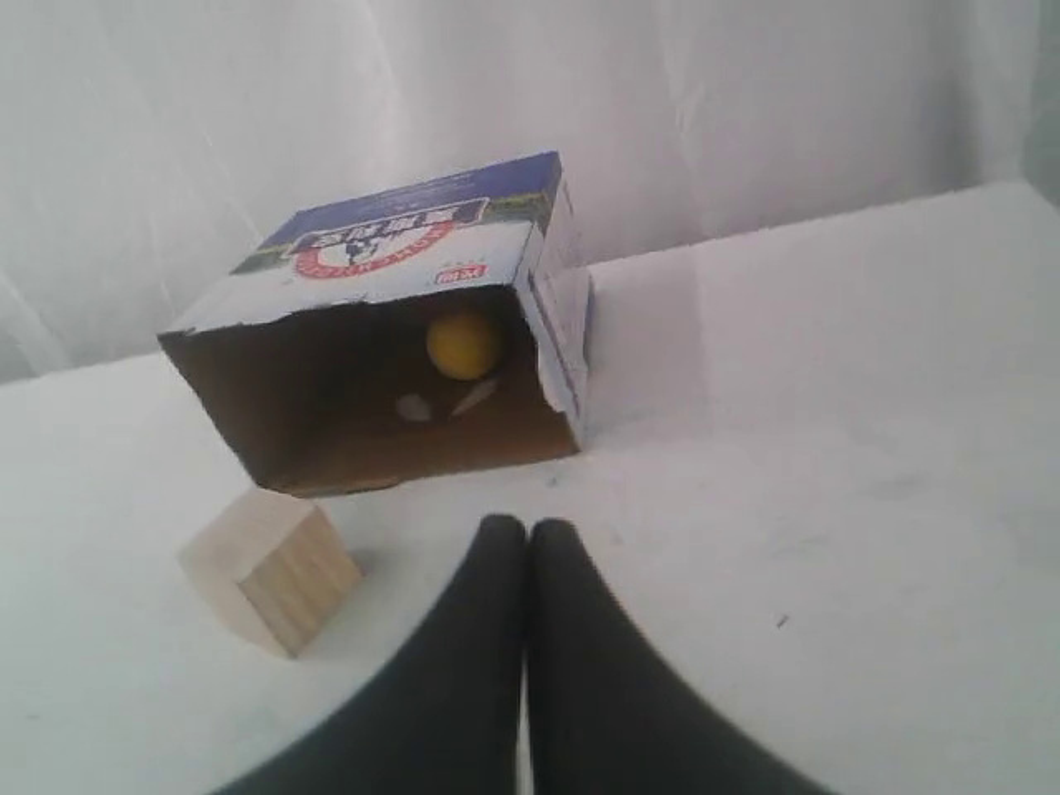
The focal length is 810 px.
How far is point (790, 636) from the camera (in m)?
0.369
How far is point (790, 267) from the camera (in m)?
0.667
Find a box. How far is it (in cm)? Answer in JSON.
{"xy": [300, 355], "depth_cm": 66.1}
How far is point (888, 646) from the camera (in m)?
0.351
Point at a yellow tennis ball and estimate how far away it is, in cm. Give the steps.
Position in the image: (461, 338)
Edges: (428, 346), (501, 346)
Apparent size = 501 − 428 = 73 px
Physical size ≈ 5.7 cm
Depth = focal length × physical size ÷ apparent size = 810 × 5.7 ÷ 73 = 63.2 cm
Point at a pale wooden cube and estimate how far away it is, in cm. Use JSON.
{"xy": [270, 563], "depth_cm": 43.0}
